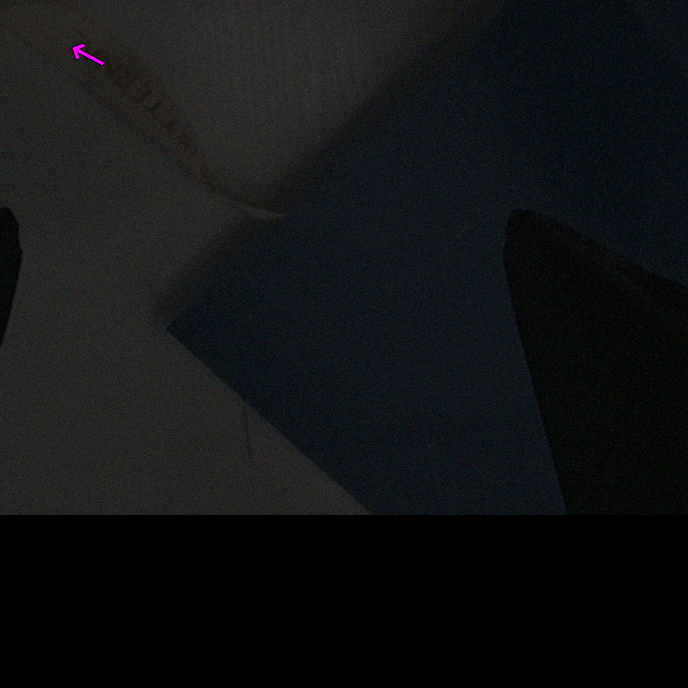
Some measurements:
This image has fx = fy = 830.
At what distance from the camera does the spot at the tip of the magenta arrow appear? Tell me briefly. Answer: Around 35.3cm.
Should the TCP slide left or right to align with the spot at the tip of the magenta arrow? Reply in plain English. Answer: Left for the spot at the tip of the magenta arrow.
